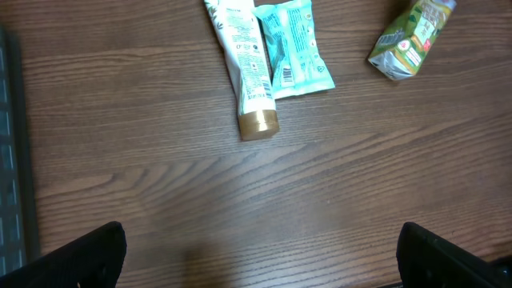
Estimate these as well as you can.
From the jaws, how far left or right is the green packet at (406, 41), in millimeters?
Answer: 188 mm to the right
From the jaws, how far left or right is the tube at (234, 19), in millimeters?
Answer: 29 mm to the left
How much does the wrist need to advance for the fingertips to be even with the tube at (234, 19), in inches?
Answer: 11.6 in
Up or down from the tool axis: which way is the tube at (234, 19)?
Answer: up
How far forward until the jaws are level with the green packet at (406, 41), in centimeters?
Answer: 28.0 cm
